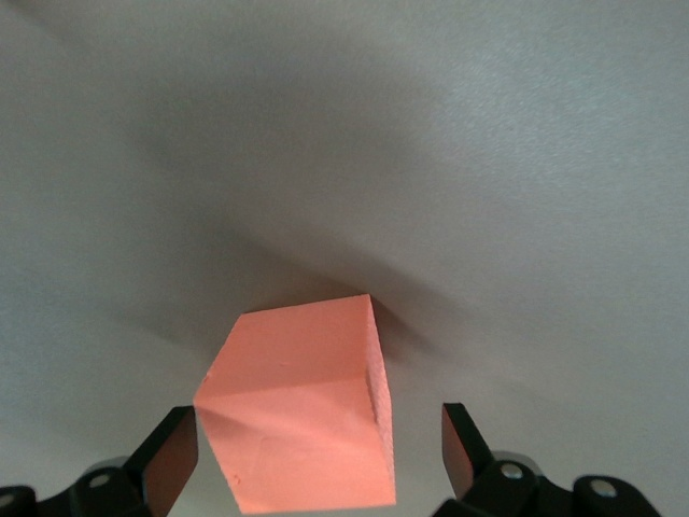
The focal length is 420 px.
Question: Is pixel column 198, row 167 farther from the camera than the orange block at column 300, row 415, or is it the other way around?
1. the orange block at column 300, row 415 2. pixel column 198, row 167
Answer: 2

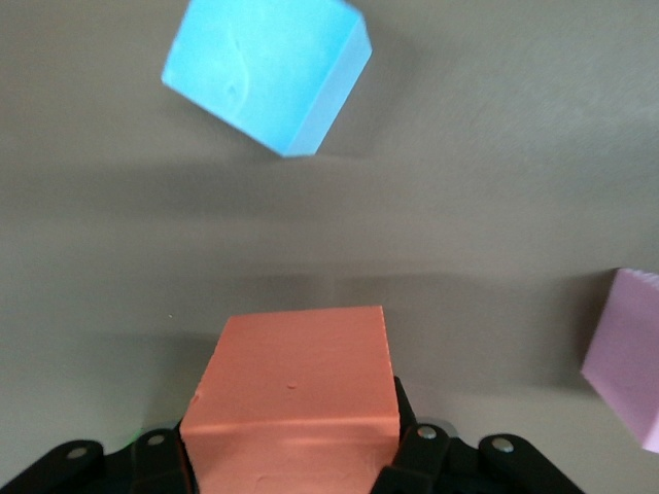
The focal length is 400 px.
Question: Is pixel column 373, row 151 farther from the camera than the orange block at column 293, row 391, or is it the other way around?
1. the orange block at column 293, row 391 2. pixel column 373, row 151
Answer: 2

